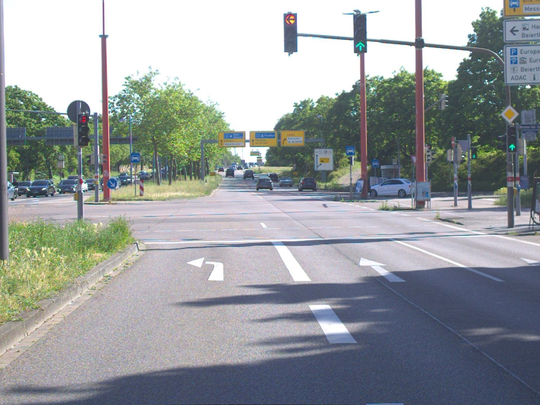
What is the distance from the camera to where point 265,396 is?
8164 millimetres

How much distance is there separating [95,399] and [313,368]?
2.08m

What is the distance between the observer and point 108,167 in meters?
69.4

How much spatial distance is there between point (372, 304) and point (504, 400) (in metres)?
5.99

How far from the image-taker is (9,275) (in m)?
13.2

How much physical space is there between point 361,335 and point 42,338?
307cm

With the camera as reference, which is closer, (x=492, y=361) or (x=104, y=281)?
(x=492, y=361)

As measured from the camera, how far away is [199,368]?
9.22 meters

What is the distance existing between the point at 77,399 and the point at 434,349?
12.4ft

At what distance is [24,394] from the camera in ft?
26.6

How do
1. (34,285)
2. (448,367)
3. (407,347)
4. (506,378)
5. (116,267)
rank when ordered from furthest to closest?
(116,267)
(34,285)
(407,347)
(448,367)
(506,378)

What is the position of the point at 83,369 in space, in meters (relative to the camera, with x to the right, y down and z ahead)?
(-1.50, 1.34, 9.29)

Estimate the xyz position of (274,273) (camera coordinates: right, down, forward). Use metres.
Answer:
(0.07, 1.13, 18.35)

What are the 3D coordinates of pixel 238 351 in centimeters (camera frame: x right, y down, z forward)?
(-27, 130, 1015)

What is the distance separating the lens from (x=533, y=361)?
9.76 m

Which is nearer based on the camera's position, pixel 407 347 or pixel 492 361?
pixel 492 361

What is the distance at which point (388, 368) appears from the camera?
364 inches

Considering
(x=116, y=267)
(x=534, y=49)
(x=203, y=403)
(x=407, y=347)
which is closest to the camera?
(x=203, y=403)

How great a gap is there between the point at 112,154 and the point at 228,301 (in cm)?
5614

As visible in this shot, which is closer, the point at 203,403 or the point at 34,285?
the point at 203,403

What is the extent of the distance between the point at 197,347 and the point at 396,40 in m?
24.9

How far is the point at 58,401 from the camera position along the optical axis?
7855mm

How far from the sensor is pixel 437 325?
12101 mm
